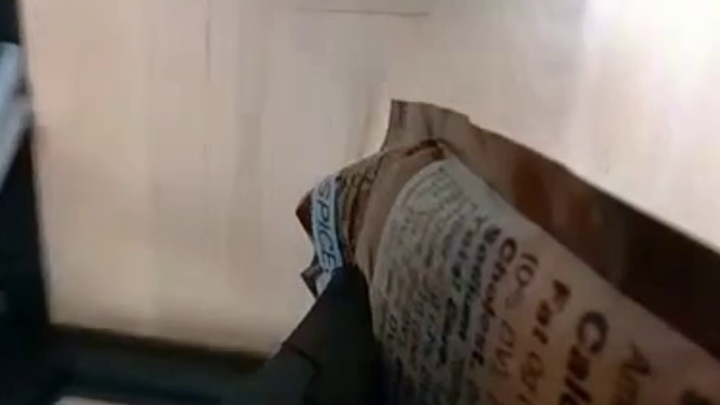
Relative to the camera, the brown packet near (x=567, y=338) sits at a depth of 5.7 centimetres.
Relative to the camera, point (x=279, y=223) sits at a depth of 22.1 centimetres.
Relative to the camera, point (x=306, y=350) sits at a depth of 7.4 centimetres.
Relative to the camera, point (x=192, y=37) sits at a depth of 20.5 centimetres.
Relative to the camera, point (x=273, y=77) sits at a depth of 20.5 centimetres.
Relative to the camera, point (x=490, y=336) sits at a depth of 6.6 centimetres.
